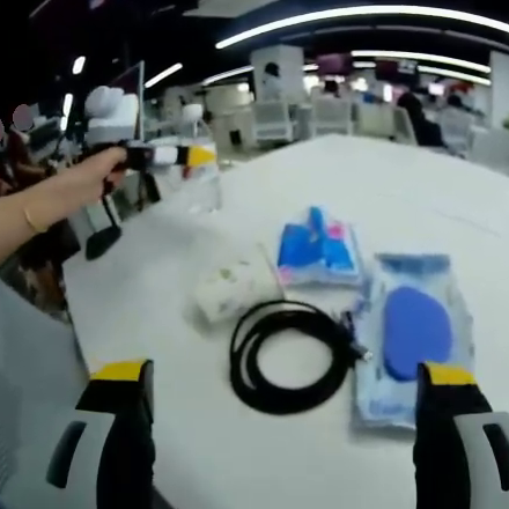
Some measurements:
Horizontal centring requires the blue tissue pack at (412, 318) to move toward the left.
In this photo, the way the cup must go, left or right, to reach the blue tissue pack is right.
